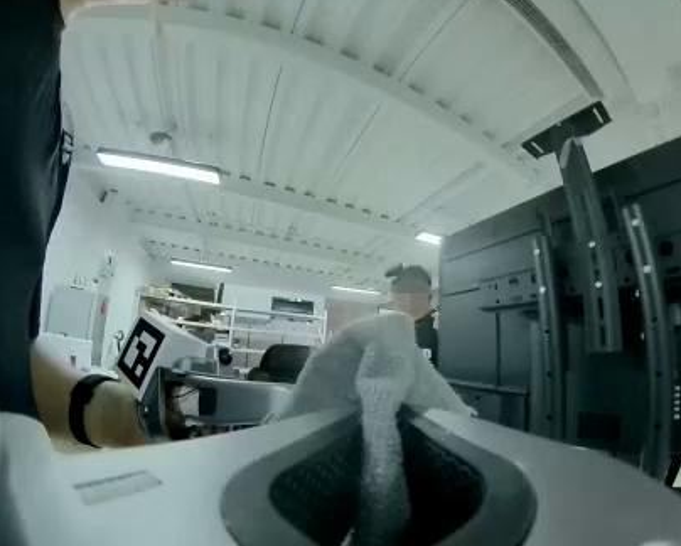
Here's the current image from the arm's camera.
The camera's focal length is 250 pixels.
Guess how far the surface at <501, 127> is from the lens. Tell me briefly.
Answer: It's roughly 1.59 m from the lens.
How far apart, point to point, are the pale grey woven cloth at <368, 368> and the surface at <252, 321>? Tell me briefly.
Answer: 5.60 m or so.
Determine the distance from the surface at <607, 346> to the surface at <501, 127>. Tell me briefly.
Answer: I'd say 1.98 m.
